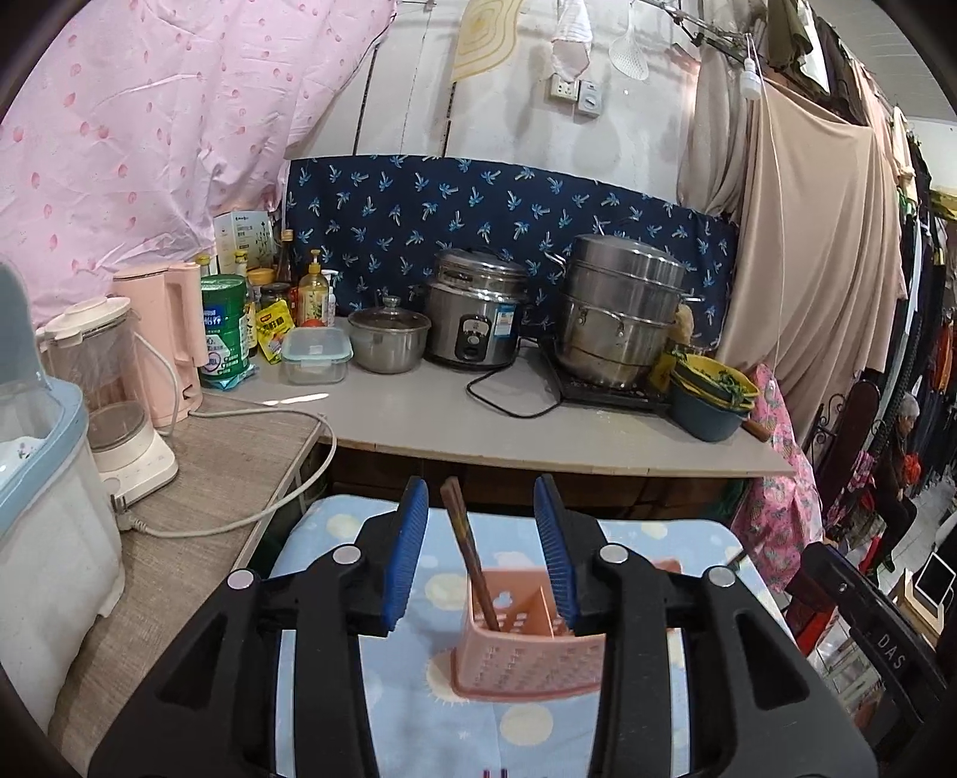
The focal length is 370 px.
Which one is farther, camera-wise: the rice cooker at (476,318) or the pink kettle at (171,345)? The rice cooker is the farther one.
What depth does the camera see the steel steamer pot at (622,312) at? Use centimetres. It's 70.7 cm away.
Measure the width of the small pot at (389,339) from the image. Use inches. 6.9 in or so.
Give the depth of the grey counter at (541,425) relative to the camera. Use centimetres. I'd say 68.9 cm.
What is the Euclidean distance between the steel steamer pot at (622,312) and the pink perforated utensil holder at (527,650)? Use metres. About 0.658 m, straight-line.
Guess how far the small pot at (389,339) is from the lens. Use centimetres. Roughly 74.9 cm.
